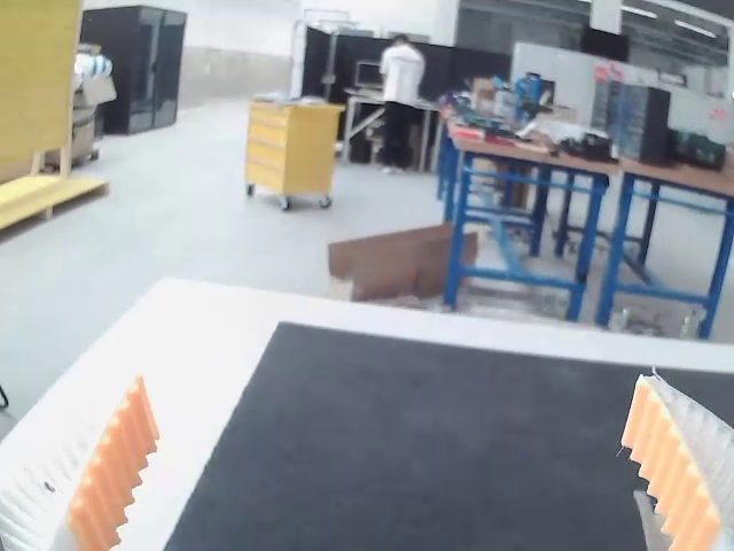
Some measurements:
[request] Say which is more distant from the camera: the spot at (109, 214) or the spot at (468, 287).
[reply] the spot at (109, 214)
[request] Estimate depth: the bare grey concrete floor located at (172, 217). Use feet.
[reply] 13 ft
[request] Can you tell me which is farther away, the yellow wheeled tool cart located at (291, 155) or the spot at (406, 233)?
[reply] the yellow wheeled tool cart located at (291, 155)
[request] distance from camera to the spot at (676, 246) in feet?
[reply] 15 ft
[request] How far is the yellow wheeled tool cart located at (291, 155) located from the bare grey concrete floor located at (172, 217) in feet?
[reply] 3 ft
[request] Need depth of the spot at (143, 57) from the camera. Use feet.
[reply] 20 ft
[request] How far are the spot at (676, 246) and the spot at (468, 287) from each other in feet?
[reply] 8 ft
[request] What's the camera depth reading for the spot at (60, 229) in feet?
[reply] 11 ft
